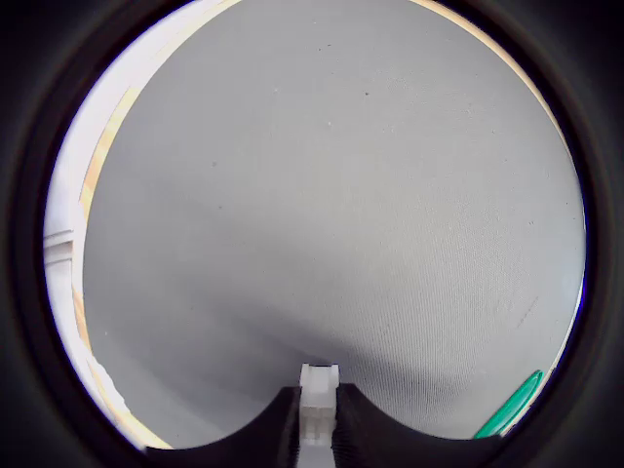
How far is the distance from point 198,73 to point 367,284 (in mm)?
108

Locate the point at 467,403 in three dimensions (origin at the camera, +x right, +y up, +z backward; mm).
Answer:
(75, -79, -82)

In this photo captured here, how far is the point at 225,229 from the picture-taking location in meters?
0.083

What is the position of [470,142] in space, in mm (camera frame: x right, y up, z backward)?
(57, 36, -76)

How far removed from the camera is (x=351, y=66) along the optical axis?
0.078m

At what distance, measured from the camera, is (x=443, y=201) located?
7.9 cm

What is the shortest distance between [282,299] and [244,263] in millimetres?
16

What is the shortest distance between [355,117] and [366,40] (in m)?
0.045

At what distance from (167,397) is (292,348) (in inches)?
3.27

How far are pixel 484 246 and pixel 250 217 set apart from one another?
3.14 inches

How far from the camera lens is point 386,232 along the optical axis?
80 millimetres

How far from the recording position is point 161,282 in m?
0.086

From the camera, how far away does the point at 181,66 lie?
0.082 m

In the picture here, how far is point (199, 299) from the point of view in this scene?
8.6cm

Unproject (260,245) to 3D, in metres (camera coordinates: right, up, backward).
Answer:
(-0.016, -0.001, -0.083)

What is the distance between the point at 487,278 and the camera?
3.10 inches

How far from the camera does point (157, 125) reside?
0.083m

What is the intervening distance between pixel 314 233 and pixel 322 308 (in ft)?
0.075
